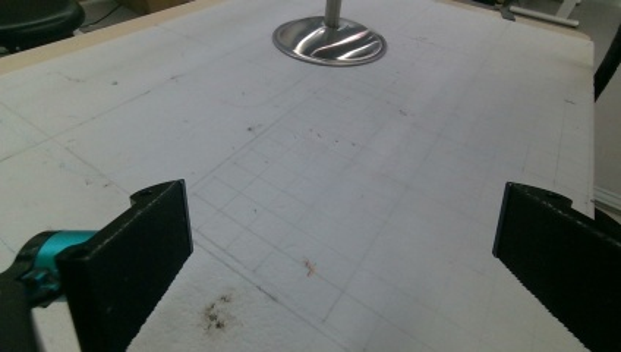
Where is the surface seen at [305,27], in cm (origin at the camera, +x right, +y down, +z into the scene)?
(-0.7, -19.9, 42.4)

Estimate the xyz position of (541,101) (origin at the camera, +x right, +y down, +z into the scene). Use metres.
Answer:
(0.253, -0.081, 0.346)

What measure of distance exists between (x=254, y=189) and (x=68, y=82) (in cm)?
23.6

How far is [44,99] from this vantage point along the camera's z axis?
0.287 m

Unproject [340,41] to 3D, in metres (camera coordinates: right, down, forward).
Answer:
(0.037, -0.169, 0.399)

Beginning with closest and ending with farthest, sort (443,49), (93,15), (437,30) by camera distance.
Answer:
(443,49) → (437,30) → (93,15)

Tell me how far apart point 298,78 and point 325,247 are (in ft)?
0.688

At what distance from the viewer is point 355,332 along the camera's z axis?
0.537ft

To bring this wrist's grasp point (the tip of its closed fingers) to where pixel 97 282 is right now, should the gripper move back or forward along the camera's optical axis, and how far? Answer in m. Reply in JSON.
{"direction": "back", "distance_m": 0.055}

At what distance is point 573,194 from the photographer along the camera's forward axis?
246 mm

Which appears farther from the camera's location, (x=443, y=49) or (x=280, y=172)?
(x=443, y=49)

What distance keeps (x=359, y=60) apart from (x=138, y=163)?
26.5 cm

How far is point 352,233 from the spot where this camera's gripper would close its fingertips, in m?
0.099

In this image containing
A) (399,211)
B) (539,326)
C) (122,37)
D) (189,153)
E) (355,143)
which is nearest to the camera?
(539,326)

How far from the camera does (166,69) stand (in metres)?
0.338

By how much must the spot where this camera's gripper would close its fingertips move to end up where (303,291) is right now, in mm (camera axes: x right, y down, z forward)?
(-13, 57, 64)

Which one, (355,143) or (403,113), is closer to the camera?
(355,143)

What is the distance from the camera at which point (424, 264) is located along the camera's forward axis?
194 millimetres

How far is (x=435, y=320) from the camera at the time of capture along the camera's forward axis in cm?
17.1

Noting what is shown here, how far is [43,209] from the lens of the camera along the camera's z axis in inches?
8.01

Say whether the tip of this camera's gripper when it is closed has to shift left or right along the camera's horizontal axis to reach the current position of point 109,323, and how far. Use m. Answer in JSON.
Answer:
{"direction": "left", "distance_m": 0.049}

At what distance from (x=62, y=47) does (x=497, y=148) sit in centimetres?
47.0

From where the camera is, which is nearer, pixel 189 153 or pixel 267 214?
pixel 267 214

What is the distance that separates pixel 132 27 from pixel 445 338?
0.477 meters

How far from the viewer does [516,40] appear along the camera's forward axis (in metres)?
0.468

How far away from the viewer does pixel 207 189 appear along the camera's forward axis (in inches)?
8.83

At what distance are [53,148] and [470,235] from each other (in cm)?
31.3
